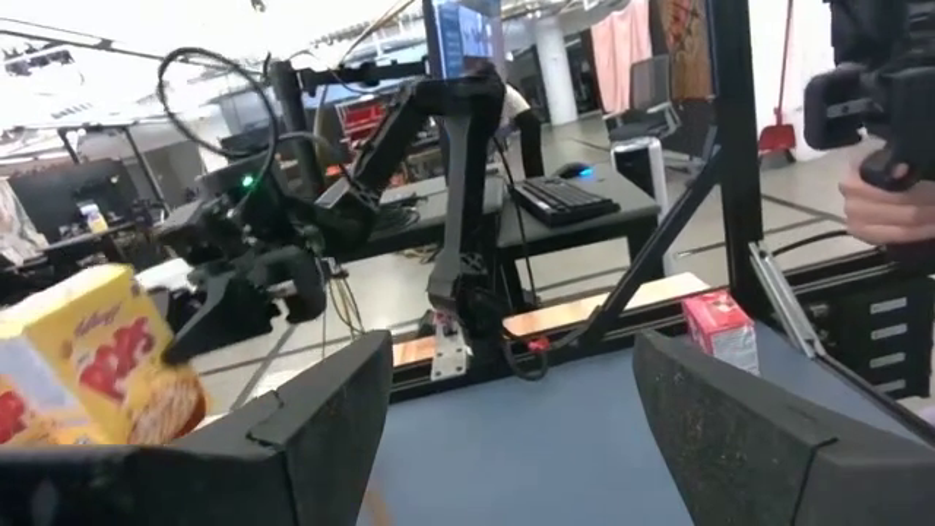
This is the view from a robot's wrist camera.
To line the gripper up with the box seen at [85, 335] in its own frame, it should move 0.24 m left and 0.08 m down.
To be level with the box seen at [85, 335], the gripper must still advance 0.15 m.
